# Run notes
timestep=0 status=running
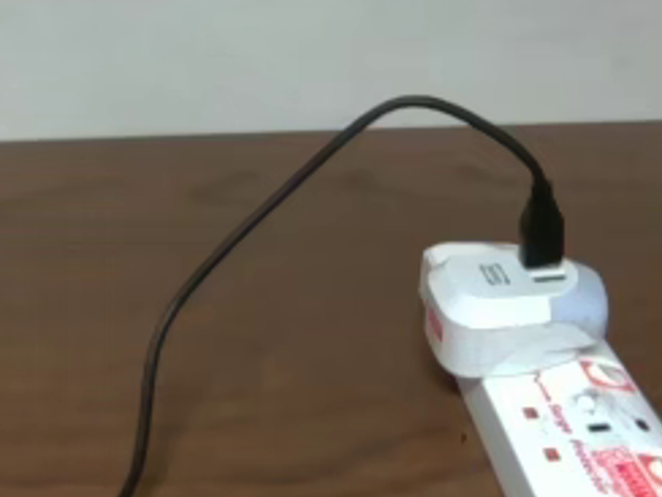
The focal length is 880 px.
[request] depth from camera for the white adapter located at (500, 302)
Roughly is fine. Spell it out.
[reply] Three hundred forty-six millimetres
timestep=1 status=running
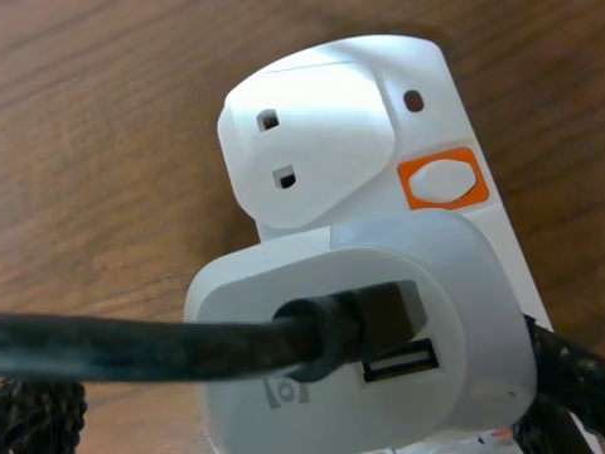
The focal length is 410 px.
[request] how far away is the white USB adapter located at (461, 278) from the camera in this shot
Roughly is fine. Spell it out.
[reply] Seventy-six millimetres
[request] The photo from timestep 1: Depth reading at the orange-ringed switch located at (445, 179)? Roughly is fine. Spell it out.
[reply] One hundred ten millimetres
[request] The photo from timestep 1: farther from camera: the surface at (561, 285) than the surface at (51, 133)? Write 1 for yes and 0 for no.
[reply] 0
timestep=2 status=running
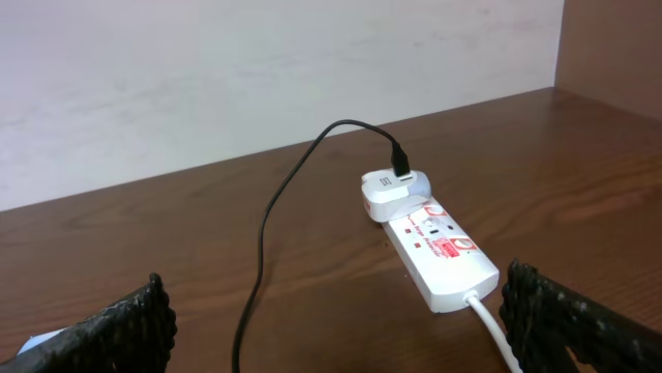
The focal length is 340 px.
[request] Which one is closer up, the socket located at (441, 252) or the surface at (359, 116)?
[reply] The socket located at (441, 252)
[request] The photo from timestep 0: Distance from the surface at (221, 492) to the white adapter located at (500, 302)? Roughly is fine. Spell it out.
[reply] One hundred thirty millimetres
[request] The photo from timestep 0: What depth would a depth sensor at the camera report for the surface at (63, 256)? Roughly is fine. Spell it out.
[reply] Four hundred seventy-five millimetres
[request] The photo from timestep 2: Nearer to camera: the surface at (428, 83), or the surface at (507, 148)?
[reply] The surface at (507, 148)
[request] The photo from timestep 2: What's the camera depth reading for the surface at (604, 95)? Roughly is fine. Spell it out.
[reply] Five hundred seventy millimetres
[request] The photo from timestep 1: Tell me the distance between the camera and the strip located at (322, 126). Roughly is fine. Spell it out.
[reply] One hundred fourteen millimetres
